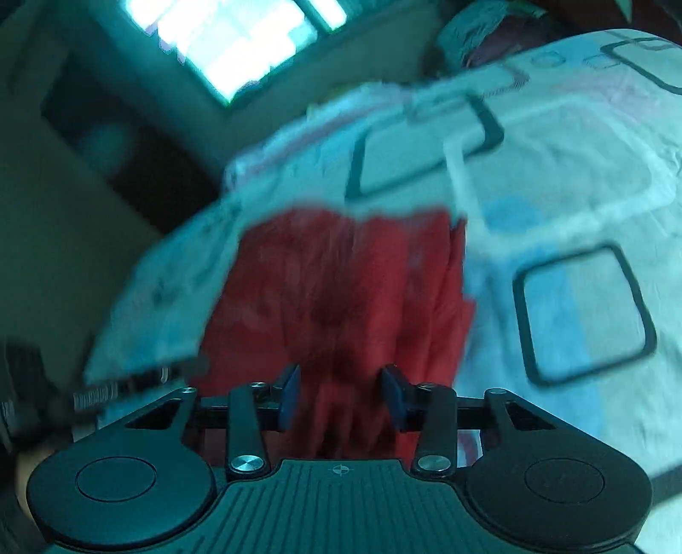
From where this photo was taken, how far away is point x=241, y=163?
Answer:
129 centimeters
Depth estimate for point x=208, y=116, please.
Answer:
174 centimeters
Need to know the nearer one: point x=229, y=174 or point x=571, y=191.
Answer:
point x=571, y=191
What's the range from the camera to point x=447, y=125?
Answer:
45 centimeters
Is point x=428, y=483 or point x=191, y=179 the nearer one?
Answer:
point x=428, y=483
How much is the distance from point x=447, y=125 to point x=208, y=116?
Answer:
190 centimeters
